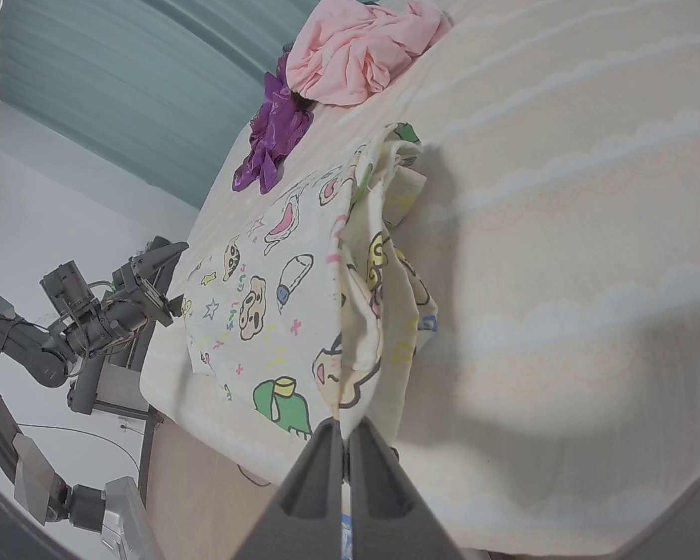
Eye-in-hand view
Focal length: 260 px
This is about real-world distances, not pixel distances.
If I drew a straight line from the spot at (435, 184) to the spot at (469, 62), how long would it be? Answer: 145mm
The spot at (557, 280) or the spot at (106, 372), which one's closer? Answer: The spot at (557, 280)
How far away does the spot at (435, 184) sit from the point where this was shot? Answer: 161mm
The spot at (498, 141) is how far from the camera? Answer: 138mm
